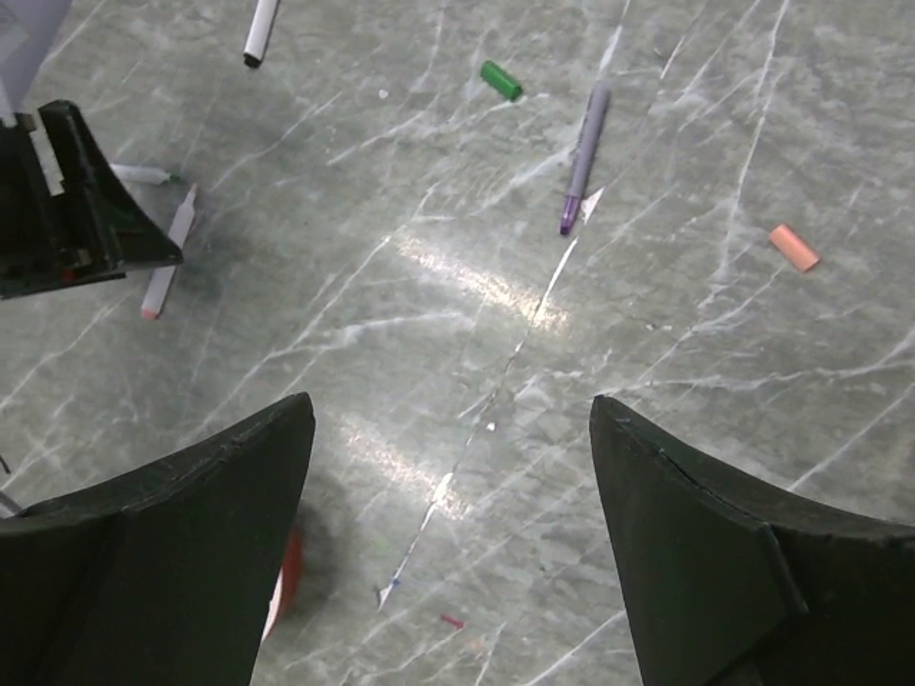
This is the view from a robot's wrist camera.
(1) To stop the green cap seen at x=499, y=79 from being pushed sideways into the orange cap seen at x=794, y=247, which side of the green cap seen at x=499, y=79 should a stopper go on, right or left, as the camera sees it?
Solution: Right.
(2) If the robot collected items in top-down order as shown in the photo, which of the orange cap seen at x=794, y=247 or the green cap seen at x=499, y=79 would be collected earlier?
Solution: The green cap.
(3) If each object's y is its pixel distance from the top edge of the image, which is nearer zero, the green cap seen at x=499, y=79 or the orange cap seen at x=794, y=247?
Solution: The green cap.
(4) Would pulling the orange cap seen at x=794, y=247 to the right bring it closer to the centre of the photo?
Solution: No.
